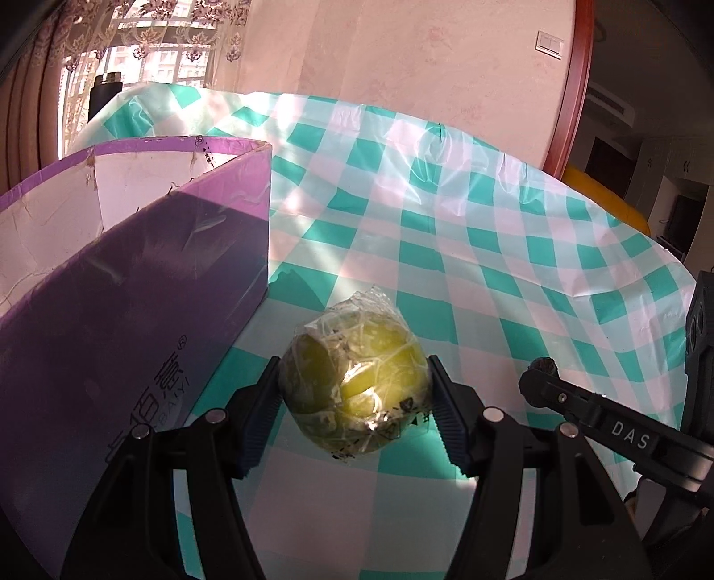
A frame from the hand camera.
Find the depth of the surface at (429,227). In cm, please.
41.6 centimetres

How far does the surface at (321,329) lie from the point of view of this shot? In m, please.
0.098 metres

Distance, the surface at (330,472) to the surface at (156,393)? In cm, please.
9.3 centimetres

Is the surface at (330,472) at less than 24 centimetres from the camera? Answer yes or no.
Yes

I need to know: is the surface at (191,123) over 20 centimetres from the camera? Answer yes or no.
Yes

